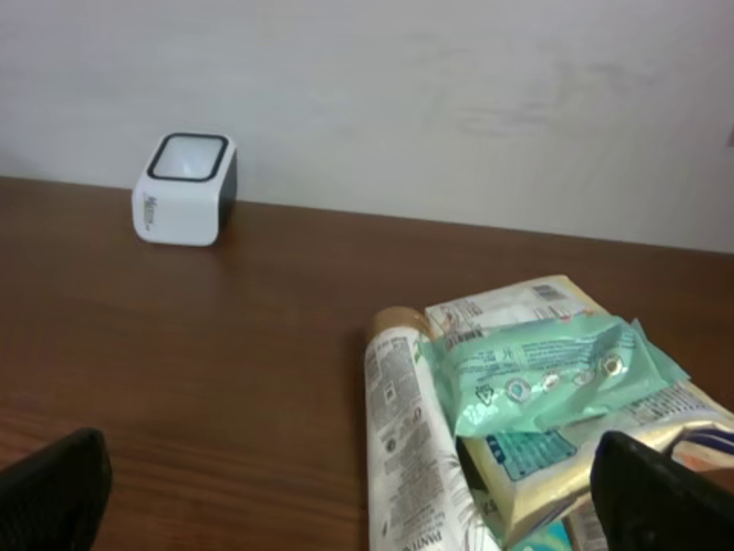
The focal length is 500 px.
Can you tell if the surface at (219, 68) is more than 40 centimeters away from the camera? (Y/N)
Y

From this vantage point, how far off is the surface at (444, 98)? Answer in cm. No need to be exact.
56 centimeters, roughly.

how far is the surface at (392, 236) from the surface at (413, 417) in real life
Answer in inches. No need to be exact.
The distance is about 13 inches.

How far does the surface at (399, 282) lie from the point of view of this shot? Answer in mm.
Looks like 496 millimeters.

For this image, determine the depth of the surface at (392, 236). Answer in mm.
It's about 585 millimeters away.

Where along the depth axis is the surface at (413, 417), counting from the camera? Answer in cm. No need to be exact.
Maybe 27 centimeters.

